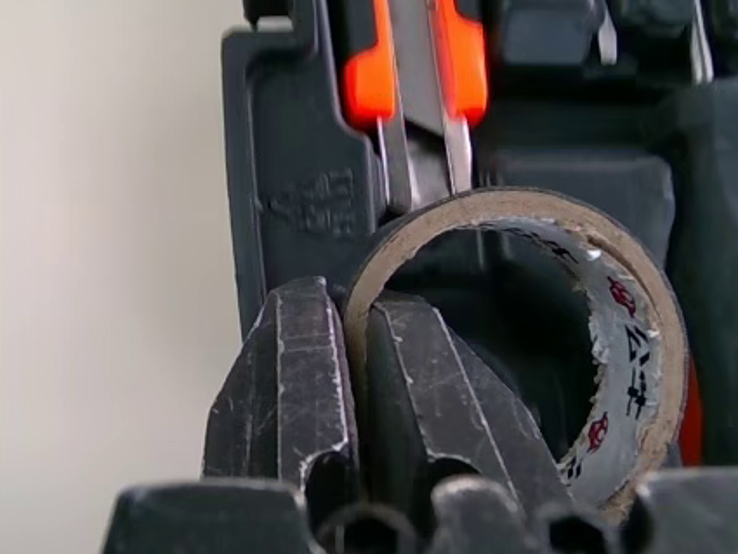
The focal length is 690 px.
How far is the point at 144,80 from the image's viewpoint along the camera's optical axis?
0.152m

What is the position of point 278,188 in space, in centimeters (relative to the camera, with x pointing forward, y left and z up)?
(12.7, 1.7, 1.6)

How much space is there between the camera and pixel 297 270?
0.121 meters

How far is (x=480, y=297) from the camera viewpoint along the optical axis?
12.6 cm

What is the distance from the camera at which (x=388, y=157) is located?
0.132 metres

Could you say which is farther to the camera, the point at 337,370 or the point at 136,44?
the point at 136,44

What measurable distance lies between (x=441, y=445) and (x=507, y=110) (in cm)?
9.7

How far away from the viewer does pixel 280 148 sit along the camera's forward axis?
0.128 meters

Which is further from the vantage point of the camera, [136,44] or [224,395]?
[136,44]

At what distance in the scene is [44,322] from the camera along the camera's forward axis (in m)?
0.135

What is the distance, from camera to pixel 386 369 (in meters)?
0.078

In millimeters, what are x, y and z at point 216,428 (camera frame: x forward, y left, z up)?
(70, 16, -15)

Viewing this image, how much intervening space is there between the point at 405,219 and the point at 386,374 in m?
0.041

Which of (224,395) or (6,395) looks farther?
(6,395)

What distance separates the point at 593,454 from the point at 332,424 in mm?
73

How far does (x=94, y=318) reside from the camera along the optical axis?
0.447 ft

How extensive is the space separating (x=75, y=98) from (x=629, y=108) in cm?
11.8

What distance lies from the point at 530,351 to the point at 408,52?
63mm

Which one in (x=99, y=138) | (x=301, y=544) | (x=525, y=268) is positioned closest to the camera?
(x=301, y=544)

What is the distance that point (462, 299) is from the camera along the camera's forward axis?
126mm

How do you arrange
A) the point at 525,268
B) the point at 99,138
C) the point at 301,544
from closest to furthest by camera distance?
the point at 301,544, the point at 525,268, the point at 99,138

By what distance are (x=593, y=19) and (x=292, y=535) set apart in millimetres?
124

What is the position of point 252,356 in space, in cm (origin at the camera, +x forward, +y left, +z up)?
(8.0, 1.4, -0.9)
